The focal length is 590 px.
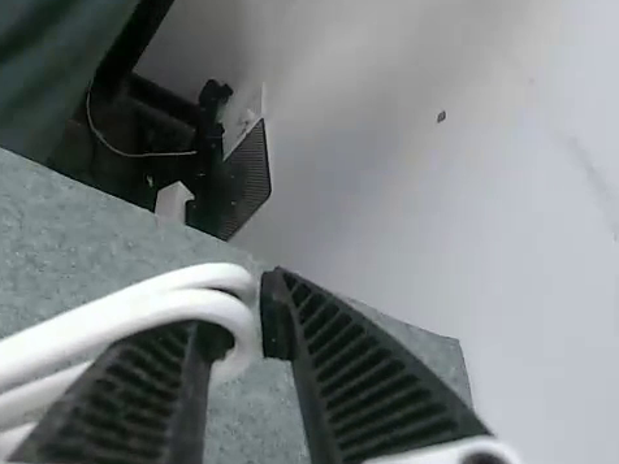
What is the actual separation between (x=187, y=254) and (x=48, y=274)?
121 mm

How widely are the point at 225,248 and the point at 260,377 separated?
0.419ft

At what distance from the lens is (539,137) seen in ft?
2.170

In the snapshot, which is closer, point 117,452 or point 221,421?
point 117,452

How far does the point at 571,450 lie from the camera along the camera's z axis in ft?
1.700

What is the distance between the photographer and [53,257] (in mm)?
423

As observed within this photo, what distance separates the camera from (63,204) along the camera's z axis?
458mm

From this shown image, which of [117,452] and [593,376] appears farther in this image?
[593,376]

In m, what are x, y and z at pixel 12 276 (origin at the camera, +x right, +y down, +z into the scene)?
(-0.197, 0.029, 0.395)

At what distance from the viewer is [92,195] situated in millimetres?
481

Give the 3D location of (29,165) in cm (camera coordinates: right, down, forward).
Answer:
(-22.0, -5.2, 46.3)

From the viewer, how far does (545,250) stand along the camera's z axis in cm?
60.6

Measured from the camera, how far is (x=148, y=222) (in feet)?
1.637

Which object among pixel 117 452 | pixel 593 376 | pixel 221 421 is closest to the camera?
pixel 117 452

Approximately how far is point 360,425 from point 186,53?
1.711 m

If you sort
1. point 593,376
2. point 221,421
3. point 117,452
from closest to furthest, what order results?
1. point 117,452
2. point 221,421
3. point 593,376

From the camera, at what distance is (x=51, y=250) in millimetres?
426

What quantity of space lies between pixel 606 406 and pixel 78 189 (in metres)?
0.473

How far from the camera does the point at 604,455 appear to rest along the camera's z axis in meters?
0.494

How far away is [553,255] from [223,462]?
1.257 ft

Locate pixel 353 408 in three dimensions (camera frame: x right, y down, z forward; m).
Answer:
(0.007, 0.028, 0.096)

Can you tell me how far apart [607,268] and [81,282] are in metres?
0.450
